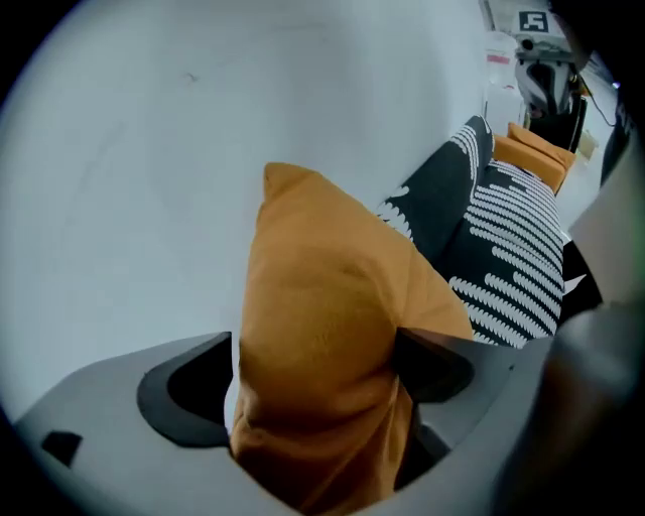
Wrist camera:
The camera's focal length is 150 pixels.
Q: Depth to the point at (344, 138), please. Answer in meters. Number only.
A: 0.163
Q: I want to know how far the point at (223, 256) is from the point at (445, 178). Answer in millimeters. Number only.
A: 517
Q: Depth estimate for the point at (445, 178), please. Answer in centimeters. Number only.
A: 31.5
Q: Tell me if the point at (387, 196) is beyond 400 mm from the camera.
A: No
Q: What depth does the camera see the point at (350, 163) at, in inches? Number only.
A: 7.1
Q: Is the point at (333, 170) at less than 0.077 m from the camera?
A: No
